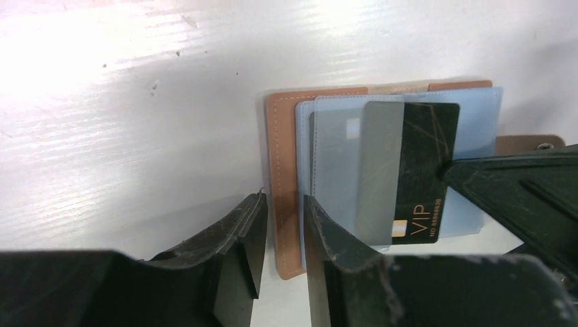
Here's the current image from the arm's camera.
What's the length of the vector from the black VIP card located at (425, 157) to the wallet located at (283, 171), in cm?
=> 8.0 cm
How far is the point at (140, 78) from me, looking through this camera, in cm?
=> 12.0 cm
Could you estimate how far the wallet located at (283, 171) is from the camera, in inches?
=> 6.0 in
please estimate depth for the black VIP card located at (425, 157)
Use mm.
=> 164 mm
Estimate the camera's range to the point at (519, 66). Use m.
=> 0.208 m
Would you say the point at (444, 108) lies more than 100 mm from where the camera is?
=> yes
